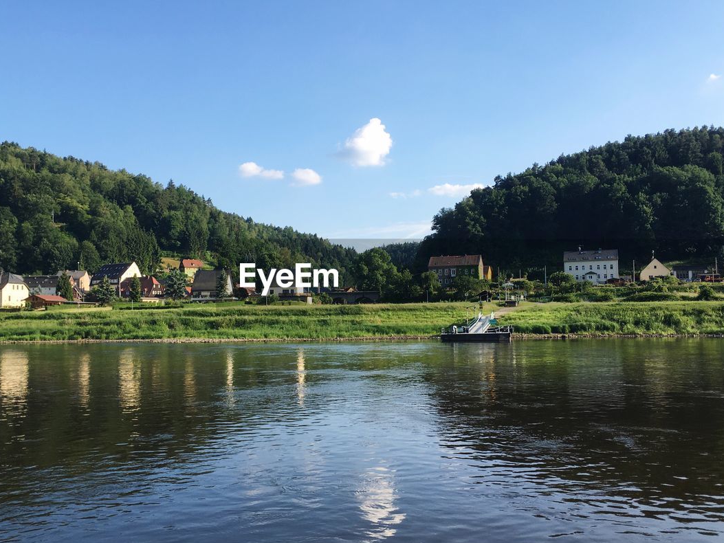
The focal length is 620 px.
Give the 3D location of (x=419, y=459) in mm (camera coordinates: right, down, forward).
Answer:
(1789, 5926, 19354)

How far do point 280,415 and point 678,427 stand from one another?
635 inches

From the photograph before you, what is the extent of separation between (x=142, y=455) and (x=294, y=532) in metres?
9.14

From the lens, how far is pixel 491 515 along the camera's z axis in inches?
555

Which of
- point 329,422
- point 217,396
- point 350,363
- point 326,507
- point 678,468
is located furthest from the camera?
point 350,363

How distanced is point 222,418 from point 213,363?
24530mm

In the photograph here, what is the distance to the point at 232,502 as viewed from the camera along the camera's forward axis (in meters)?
15.2

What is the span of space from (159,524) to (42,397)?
23.2 meters

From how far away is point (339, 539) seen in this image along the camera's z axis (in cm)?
1276

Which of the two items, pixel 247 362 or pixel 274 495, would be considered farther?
pixel 247 362

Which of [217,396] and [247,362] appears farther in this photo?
[247,362]

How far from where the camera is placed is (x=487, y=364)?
4710cm

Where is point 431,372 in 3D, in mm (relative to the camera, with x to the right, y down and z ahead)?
(4757, 6993, 42329)

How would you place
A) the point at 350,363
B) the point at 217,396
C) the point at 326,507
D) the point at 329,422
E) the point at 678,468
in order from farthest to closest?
the point at 350,363, the point at 217,396, the point at 329,422, the point at 678,468, the point at 326,507

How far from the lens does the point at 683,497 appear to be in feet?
49.9

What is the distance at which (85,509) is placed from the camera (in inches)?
579

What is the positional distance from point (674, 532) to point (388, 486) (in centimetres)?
674

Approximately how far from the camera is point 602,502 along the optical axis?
1495 centimetres

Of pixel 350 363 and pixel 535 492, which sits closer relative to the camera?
pixel 535 492

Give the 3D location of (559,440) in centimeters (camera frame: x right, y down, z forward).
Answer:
(693, 598, 2177)

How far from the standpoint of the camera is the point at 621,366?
1721 inches

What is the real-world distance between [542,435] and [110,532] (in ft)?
50.5

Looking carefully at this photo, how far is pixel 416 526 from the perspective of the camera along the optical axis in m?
13.4
